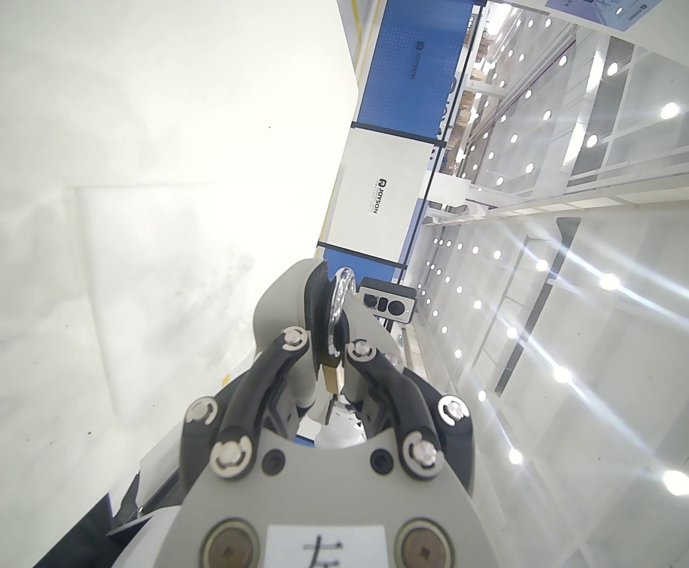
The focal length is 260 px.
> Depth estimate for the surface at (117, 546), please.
approx. 0.583 m
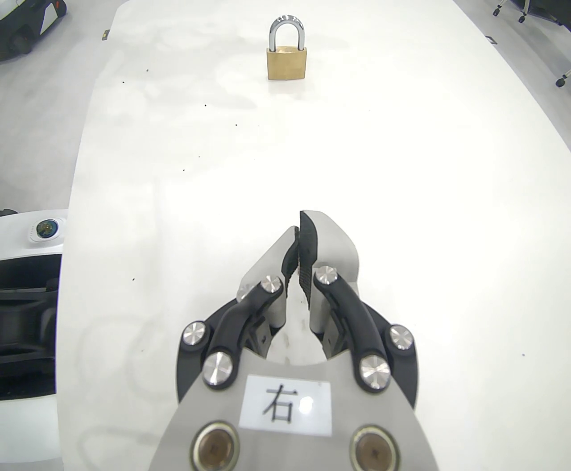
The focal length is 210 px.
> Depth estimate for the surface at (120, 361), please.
approx. 0.146 m
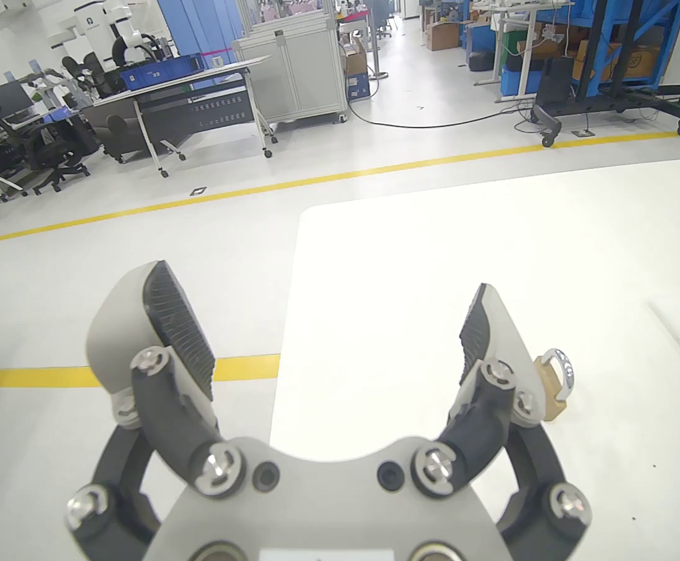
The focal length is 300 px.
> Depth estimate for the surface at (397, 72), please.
approx. 4.078 m
